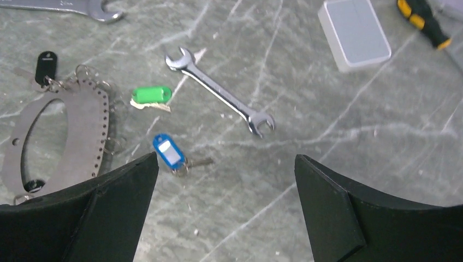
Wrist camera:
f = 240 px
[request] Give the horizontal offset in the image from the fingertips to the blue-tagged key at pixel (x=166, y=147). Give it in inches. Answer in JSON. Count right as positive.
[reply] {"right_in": -3.1}
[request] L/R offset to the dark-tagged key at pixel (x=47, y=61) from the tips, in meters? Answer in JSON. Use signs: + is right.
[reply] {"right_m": -0.241}
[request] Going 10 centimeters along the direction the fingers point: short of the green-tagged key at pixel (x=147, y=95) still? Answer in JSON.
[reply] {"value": true}
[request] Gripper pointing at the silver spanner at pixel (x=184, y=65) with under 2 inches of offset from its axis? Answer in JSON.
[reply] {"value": false}
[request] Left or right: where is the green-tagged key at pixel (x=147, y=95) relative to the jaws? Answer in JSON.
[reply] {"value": "left"}
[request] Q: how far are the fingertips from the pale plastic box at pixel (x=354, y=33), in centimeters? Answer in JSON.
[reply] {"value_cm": 28.9}
